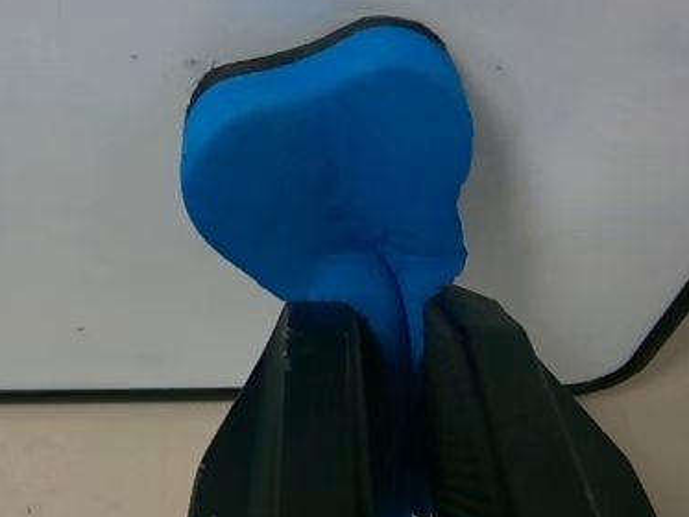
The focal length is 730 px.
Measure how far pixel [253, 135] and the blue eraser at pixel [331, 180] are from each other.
The distance is about 0.010 m.
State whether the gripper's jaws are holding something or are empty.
The jaws are holding something between them.
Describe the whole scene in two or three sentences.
Two dark gripper jaws reach in from the bottom of the view and pinch a blue, rounded object with a dark strip along its far edge. Behind it is a white board with a black border and a few small dark specks. A plain beige surface shows along the bottom.
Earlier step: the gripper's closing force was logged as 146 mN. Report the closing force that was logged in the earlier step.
The logged closing force was 146 mN.
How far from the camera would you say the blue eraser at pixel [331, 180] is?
About 0.083 m.
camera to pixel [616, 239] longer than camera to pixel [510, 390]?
Yep.
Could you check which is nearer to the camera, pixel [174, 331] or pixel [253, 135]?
Closer: pixel [253, 135]
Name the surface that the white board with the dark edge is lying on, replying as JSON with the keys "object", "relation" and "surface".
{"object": "white board with dark edge", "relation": "on", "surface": "beige surface"}
